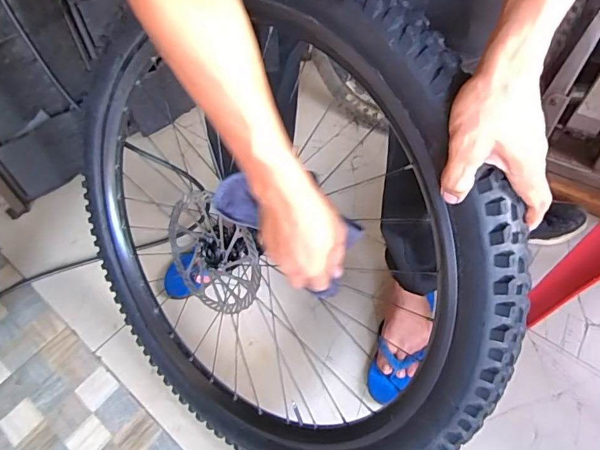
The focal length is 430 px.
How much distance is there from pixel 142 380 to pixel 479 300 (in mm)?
682

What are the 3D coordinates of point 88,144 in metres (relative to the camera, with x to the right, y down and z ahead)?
(-0.372, -0.142, 0.730)

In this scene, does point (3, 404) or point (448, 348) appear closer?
point (448, 348)

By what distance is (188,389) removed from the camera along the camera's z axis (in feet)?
2.542

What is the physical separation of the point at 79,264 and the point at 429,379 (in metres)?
0.834

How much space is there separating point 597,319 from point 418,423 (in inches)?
24.10

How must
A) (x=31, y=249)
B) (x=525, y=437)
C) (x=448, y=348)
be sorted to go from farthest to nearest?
(x=31, y=249), (x=525, y=437), (x=448, y=348)

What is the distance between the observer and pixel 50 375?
0.842m

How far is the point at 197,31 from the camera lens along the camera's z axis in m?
0.356

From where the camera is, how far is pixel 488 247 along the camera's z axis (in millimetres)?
385

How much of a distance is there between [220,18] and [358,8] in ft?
0.414

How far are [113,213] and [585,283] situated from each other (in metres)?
0.777

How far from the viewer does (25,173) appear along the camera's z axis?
1.068m

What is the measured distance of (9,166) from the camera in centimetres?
102.7

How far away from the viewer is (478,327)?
1.348ft

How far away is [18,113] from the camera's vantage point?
0.975m

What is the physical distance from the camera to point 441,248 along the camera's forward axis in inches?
16.99

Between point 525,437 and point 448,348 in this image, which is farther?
point 525,437

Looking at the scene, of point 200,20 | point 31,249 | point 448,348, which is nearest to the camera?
point 200,20

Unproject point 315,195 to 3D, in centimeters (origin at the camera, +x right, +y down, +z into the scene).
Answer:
(1.4, -2.9, 42.1)

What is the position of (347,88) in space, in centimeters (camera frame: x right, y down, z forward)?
(13.5, -39.9, 125.6)

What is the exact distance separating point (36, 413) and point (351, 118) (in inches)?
41.62

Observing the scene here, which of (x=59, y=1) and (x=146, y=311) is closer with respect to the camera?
(x=146, y=311)
